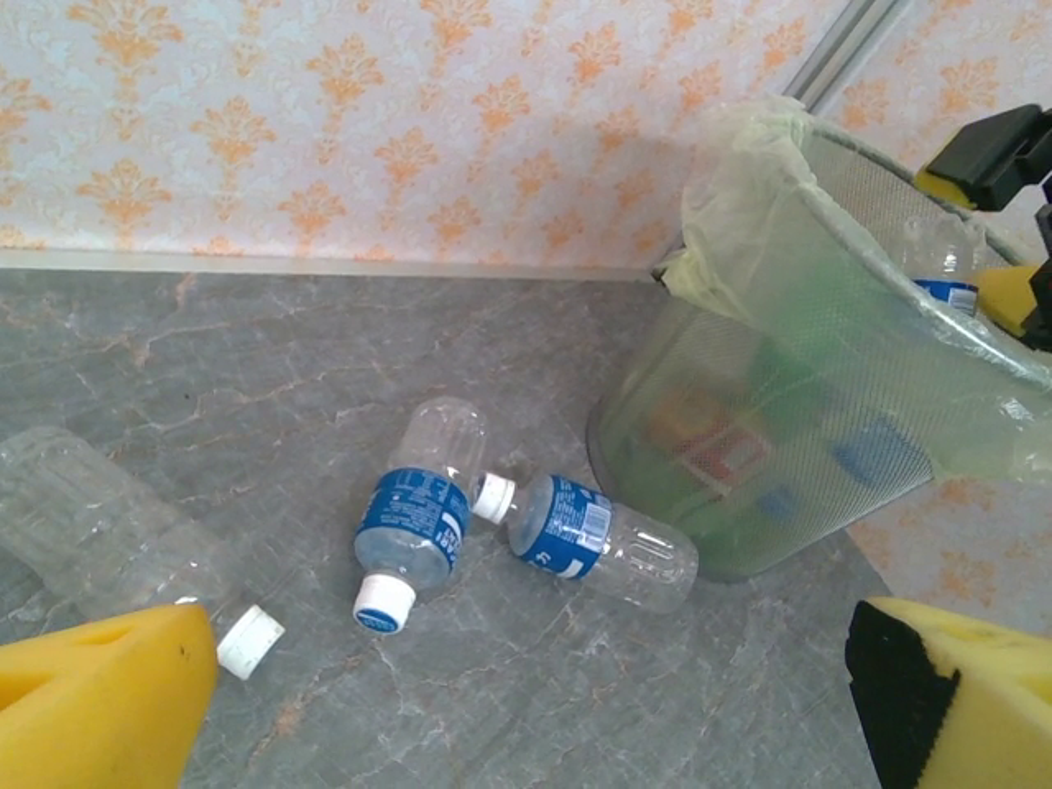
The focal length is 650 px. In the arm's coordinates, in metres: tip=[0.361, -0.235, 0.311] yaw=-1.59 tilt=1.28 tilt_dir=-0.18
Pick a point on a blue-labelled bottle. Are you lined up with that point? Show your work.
Blue-labelled bottle: pixel (567, 530)
Where the gripper would land if lowered straight down: below the image
Gap right in the image: about 0.145 m
Gap up in the image: about 0.198 m
Image right, in the arm's axes = (cos(yaw), sin(yaw)) = (cos(-1.59), sin(-1.59)) = (-0.019, -1.000)
Image up, in the arm's axes = (-sin(yaw), cos(yaw)) = (1.000, -0.019)
Move = gap right * image right + gap up * image up = 0.145 * (-0.019, -1.000) + 0.198 * (1.000, -0.019) = (0.195, -0.149) m
Target = tip + move = (0.361, -0.235) + (0.195, -0.149) = (0.556, -0.384) m
Distance to move = sqrt(0.195^2 + (-0.149)^2) = 0.245 m
Lined up (within 0.02 m)? 0.245 >= 0.02, so no
